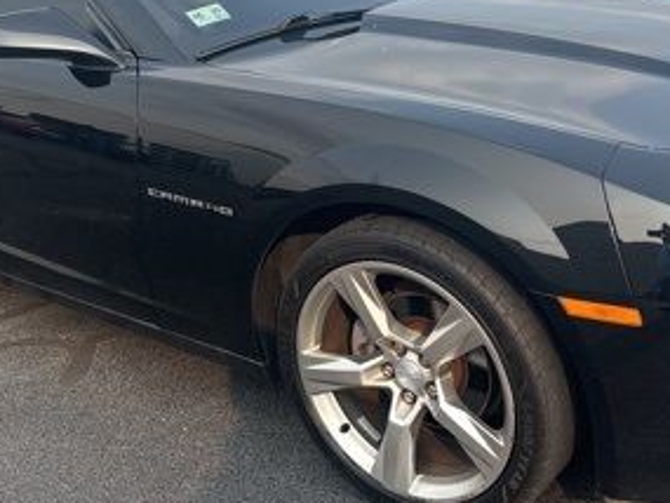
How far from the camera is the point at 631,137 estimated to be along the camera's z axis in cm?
247

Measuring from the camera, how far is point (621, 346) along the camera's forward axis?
2.36m

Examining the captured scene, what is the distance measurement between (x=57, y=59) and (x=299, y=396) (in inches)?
45.1

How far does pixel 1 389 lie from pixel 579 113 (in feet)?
6.77

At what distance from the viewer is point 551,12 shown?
3351mm

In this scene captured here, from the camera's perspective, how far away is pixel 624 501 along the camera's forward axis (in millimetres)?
2566

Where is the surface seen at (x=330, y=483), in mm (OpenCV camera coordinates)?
(-13, 605, 3030)

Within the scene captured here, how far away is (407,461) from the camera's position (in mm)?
2795

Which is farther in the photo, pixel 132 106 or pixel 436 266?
pixel 132 106

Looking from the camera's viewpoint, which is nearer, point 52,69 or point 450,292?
point 450,292

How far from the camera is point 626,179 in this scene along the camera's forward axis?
2.35m

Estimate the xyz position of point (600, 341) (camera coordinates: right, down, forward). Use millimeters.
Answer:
(547, 185, 2373)

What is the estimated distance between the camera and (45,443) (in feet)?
10.9

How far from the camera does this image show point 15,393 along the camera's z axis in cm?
360

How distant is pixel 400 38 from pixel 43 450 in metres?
1.55

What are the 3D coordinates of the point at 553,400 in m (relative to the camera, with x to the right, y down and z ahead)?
(0.47, 0.32, 2.48)

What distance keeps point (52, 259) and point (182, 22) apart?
833 millimetres

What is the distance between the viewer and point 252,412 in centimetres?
339

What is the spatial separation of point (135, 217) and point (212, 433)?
0.67 metres

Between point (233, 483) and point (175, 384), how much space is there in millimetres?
611
